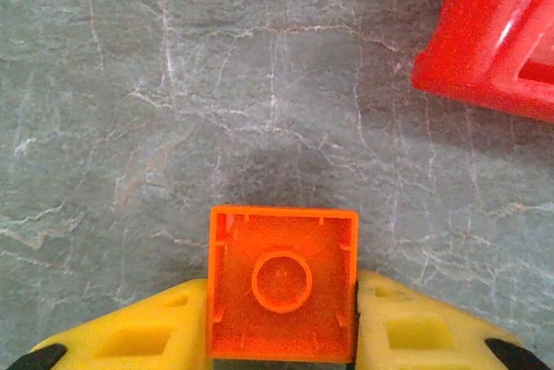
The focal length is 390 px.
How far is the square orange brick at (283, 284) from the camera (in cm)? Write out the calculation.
True size ≈ 3.1 cm
Opposite edges: (208, 281), (355, 287)
Size in the image = sqrt((355 - 208)^2 + (287 - 281)^2) = 147 px
Distance from the camera = focal length * true size / size in the image = 390 * 3.1 / 147 = 8.2 cm
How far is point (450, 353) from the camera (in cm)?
5.9
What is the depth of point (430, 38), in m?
0.10
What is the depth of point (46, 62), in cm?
10.1
